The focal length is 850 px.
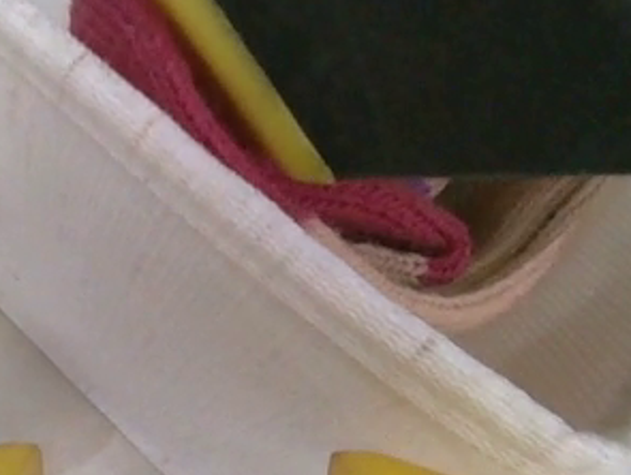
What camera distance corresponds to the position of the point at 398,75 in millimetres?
74

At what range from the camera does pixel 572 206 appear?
0.125 m

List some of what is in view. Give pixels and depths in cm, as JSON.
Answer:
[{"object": "box wall", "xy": [152, 264], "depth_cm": 9.8}]

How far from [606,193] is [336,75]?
6.6 cm

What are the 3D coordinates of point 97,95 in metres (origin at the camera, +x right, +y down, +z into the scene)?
(-0.021, -0.014, 0.078)

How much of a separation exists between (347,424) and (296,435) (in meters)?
0.015

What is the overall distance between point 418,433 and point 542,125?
0.113 ft

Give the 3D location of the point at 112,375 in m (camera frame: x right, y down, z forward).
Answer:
(-0.036, 0.024, 0.145)

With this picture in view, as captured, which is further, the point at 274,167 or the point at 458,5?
the point at 274,167

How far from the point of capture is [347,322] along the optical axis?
3.19 inches

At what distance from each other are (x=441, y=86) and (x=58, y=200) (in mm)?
51

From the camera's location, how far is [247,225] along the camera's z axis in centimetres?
8.0

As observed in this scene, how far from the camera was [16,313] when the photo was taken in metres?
0.162

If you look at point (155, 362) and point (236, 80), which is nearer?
point (236, 80)

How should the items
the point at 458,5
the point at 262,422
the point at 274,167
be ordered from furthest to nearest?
the point at 262,422 > the point at 274,167 > the point at 458,5

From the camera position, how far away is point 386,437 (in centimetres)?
9.4

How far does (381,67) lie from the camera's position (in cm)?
7.4

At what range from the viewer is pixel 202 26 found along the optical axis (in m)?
0.080
